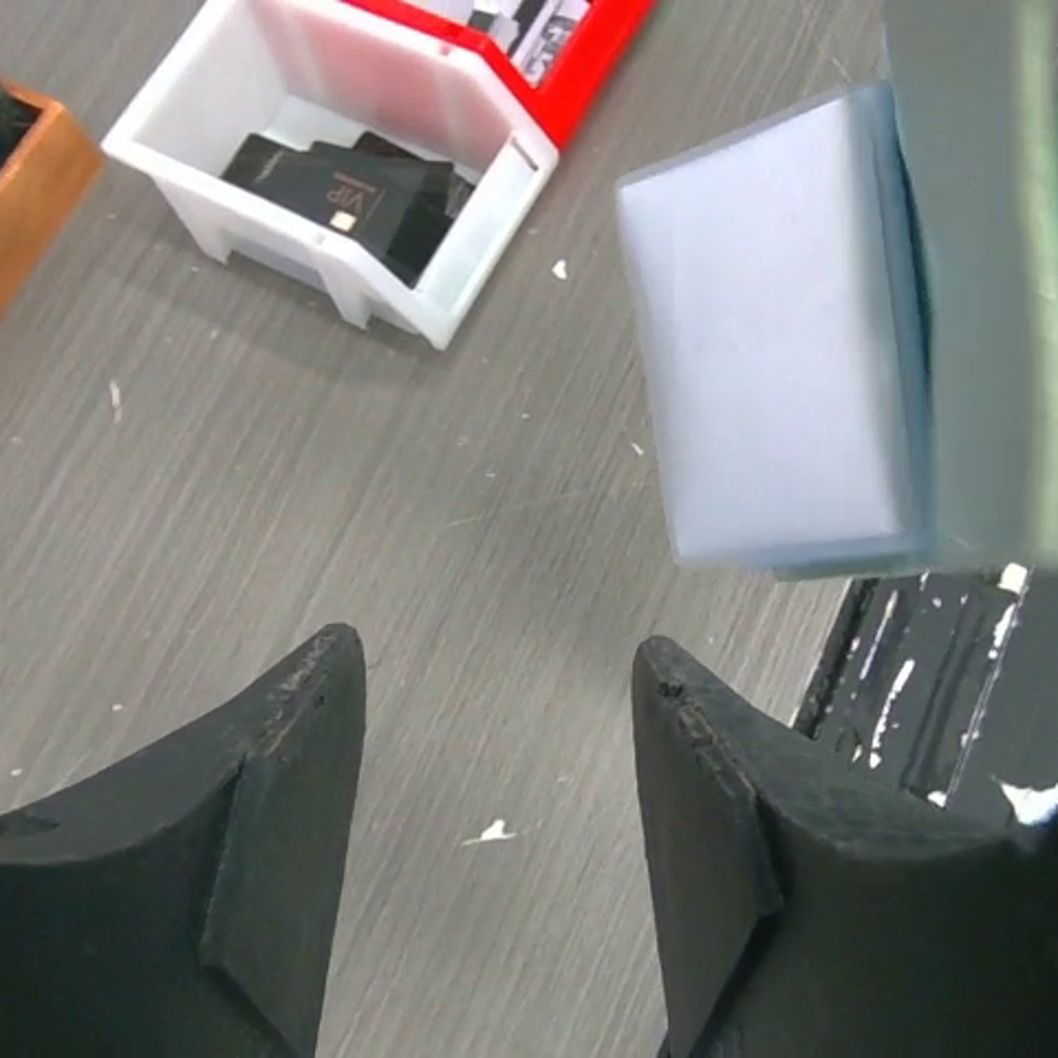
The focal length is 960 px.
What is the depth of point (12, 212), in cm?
49.4
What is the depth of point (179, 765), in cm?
9.0
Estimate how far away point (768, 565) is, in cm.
20.9
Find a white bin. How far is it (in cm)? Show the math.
Location: (305, 71)
Edges: (160, 68), (512, 236)
Size in pixels = sqrt((512 - 160)^2 + (236 - 68)^2) = 390 px
Real size: about 18.7 cm
Depth = focal length * real size / size in pixels = 960 * 18.7 / 390 = 46.0 cm
